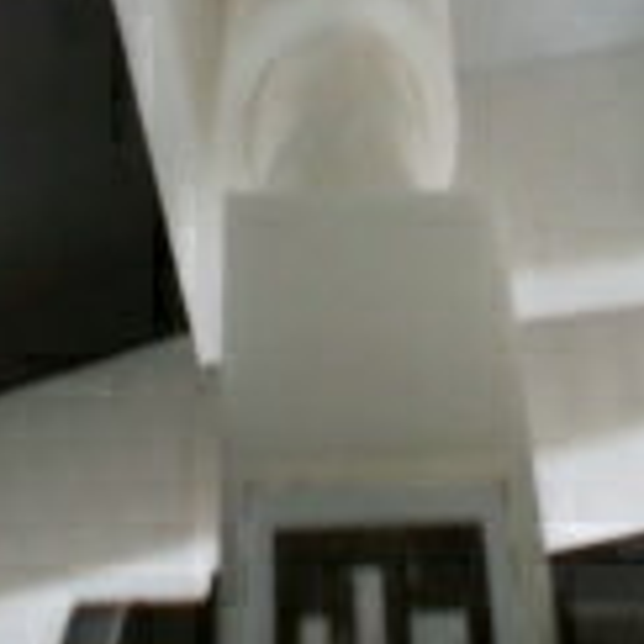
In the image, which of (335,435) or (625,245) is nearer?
(335,435)

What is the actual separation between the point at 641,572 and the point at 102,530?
14.4cm

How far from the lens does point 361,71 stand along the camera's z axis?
0.096 metres

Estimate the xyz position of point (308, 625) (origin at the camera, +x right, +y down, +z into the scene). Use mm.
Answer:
(-1, 15, 73)

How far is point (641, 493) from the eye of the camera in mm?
151

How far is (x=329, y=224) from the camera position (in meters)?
0.082

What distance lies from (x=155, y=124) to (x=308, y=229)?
1.49 inches

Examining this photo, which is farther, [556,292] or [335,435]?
[556,292]

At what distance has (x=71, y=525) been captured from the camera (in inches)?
6.69

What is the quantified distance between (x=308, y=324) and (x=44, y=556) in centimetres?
10.8

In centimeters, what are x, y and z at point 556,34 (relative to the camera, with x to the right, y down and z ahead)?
(3.9, -2.7, 13.8)

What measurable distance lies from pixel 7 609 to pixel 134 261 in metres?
0.046

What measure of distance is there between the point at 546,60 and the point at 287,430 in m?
0.082

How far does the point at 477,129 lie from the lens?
0.458ft

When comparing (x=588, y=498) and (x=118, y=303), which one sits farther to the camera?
(x=118, y=303)

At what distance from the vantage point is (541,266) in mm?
129

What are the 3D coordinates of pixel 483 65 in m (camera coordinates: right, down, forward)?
(0.028, -0.025, 0.141)

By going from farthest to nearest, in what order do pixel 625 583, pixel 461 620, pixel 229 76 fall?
pixel 625 583
pixel 229 76
pixel 461 620

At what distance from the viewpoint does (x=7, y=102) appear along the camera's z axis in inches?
5.95

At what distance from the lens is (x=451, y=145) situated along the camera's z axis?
3.85 inches

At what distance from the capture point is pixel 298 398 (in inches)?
3.06

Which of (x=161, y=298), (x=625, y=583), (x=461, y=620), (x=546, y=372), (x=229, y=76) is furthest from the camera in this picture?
(x=625, y=583)
